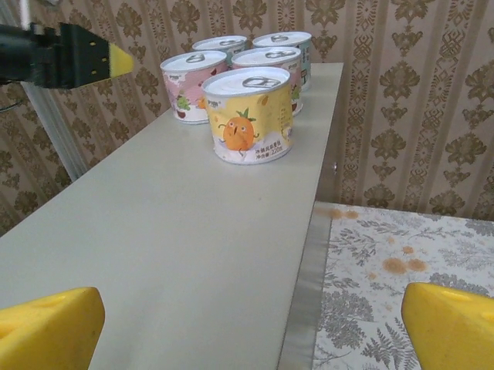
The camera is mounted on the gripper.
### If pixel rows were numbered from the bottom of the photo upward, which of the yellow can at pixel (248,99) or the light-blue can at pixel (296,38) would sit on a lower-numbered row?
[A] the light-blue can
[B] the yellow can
[B]

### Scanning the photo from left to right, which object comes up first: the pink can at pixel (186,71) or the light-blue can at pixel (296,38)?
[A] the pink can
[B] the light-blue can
[A]

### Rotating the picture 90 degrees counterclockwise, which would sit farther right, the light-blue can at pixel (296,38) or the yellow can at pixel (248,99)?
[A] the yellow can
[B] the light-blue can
[A]

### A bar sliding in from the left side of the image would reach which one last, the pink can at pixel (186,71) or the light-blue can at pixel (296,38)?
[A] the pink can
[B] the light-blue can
[B]

